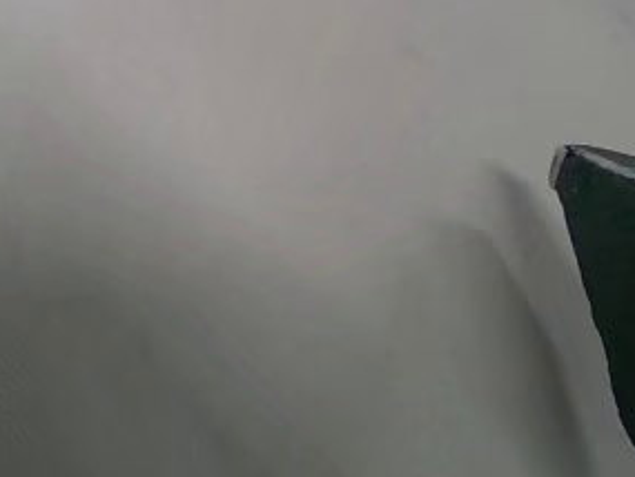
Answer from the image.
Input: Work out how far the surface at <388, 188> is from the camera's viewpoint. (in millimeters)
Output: 118 millimeters.
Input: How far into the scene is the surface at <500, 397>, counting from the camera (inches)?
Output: 4.2 inches.
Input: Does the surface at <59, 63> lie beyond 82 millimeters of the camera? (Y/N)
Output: Y.
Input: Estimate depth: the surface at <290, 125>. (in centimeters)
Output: 12.1 centimeters.
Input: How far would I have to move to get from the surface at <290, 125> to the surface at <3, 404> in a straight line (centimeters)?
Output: 5.3 centimeters.
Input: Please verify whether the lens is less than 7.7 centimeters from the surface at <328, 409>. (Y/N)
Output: N.
